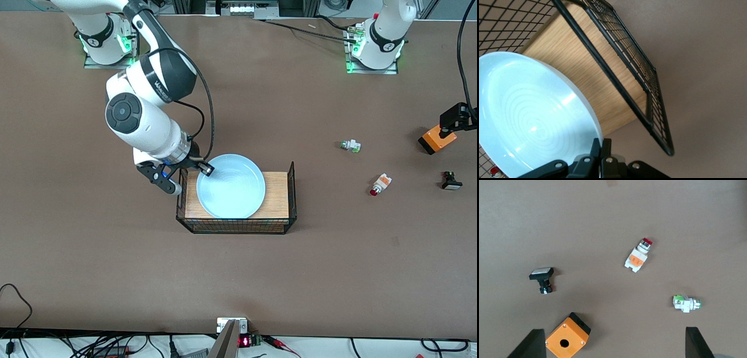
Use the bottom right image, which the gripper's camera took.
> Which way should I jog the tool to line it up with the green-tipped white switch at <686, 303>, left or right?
right
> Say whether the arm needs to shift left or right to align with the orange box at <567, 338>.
left
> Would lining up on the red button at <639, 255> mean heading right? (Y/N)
Y
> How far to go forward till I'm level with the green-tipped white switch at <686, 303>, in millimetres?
approx. 392 millimetres
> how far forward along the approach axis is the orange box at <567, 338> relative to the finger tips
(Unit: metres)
approx. 0.376 metres
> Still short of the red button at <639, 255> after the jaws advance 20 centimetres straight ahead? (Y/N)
Y
